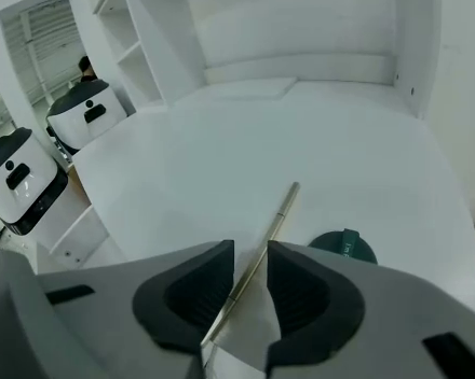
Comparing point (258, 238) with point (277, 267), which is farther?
point (258, 238)

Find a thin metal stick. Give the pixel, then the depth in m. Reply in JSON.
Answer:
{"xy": [285, 204], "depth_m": 0.150}

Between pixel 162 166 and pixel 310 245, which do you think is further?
pixel 162 166

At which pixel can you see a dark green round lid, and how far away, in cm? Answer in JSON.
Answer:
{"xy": [344, 245], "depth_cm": 10.0}

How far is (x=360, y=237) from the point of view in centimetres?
11.1

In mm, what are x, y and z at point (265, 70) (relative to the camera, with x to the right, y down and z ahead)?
(94, -396, 449)

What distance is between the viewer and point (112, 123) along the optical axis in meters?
0.992

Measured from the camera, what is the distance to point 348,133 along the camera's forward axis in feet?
0.650

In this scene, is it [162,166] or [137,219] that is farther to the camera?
[162,166]

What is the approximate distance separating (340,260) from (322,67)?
51.7cm

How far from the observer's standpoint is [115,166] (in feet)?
0.989

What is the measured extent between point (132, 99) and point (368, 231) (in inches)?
35.95

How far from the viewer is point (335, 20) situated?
244 millimetres

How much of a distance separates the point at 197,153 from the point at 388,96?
1.428 ft

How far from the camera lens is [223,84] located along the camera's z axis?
0.546 meters

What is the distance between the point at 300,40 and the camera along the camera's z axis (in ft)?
1.092

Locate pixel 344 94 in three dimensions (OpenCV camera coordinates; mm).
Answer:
(251, -215, 292)

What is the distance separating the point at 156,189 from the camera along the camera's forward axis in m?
0.213

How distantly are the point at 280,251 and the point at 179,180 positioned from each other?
0.548 ft
